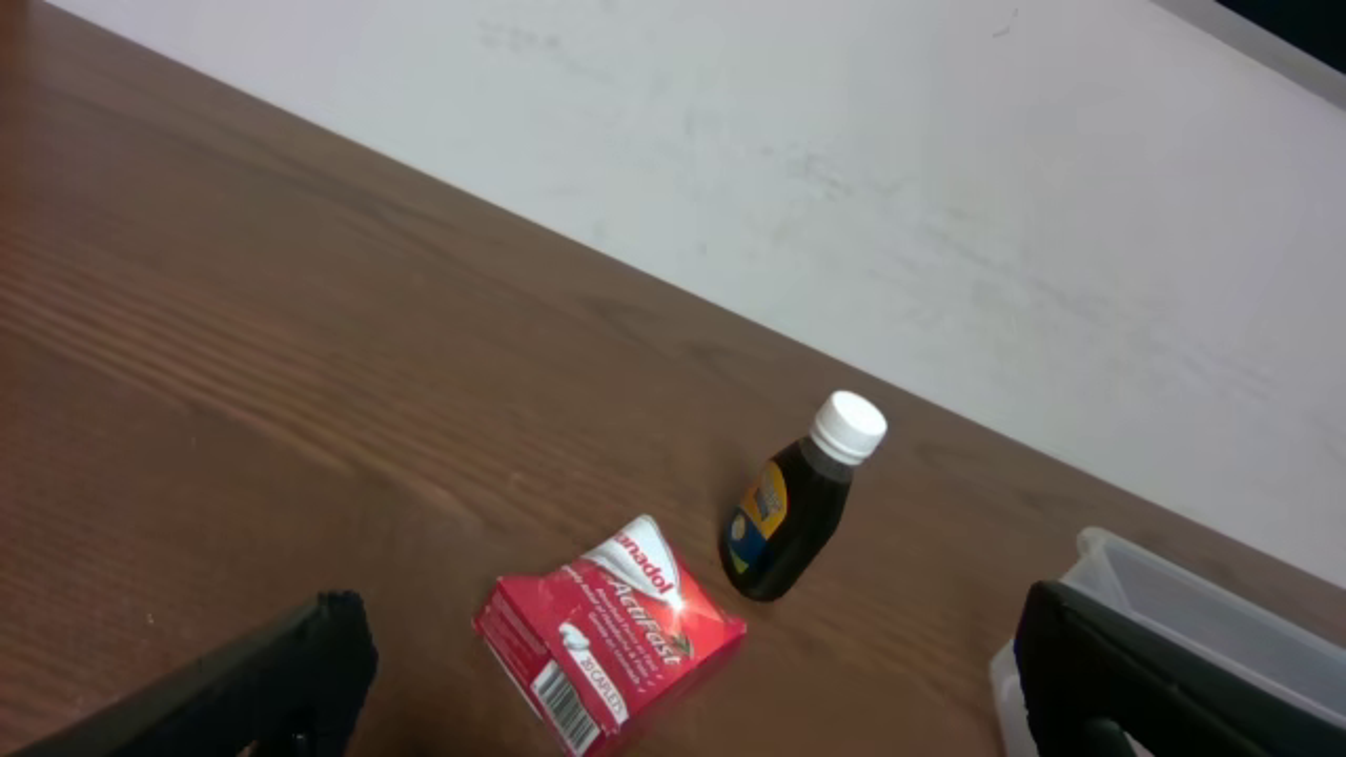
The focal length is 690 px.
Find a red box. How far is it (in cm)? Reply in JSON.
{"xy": [600, 631], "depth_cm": 25.1}
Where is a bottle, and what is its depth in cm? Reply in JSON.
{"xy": [787, 514], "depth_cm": 32.2}
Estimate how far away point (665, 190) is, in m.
0.575
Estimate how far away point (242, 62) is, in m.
0.557
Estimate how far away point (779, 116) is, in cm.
53.8
